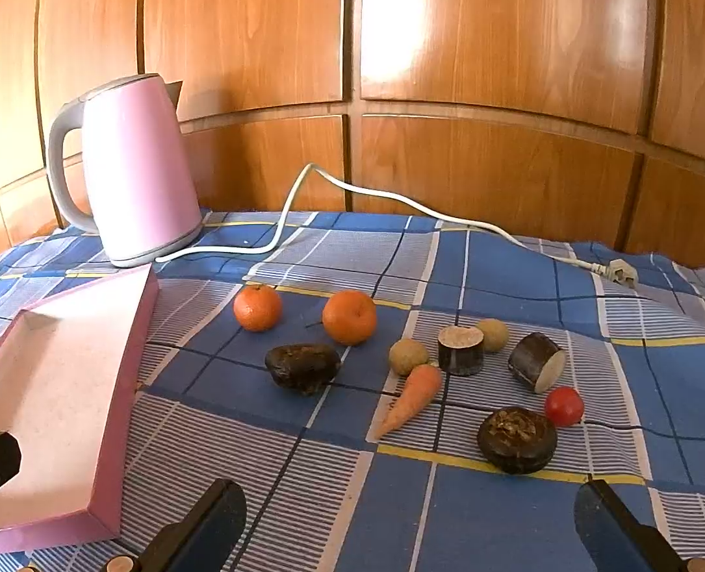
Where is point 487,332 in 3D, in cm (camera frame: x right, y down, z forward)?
(10.0, 3.3, 28.3)

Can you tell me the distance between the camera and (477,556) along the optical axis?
0.145 metres

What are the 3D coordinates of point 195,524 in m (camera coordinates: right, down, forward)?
(-0.038, 0.052, 0.074)

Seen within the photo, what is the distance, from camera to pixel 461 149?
0.490 m

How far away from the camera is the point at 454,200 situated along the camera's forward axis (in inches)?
20.58

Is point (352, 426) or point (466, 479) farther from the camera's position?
point (352, 426)

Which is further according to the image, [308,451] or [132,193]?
[132,193]

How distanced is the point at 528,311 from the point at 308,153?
38.1 centimetres

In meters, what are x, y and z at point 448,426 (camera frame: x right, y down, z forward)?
(0.057, 0.084, 0.225)

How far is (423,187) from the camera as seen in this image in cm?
52.9

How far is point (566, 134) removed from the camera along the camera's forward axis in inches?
17.19

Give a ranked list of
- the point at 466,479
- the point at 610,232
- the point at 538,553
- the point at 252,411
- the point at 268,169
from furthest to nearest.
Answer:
the point at 268,169 → the point at 610,232 → the point at 252,411 → the point at 466,479 → the point at 538,553

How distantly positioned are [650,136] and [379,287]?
0.409 meters

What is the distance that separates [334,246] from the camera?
1.521 feet

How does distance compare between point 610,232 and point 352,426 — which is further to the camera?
point 610,232

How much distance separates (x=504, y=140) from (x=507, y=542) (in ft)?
1.511

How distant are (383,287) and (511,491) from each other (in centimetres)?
23.2

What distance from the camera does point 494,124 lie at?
0.462 m

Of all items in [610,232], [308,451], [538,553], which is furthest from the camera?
[610,232]

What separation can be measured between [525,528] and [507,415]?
65 millimetres

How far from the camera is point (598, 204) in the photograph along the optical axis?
0.456m

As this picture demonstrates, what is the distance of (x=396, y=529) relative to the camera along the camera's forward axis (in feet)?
0.536

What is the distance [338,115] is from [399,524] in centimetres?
50.1
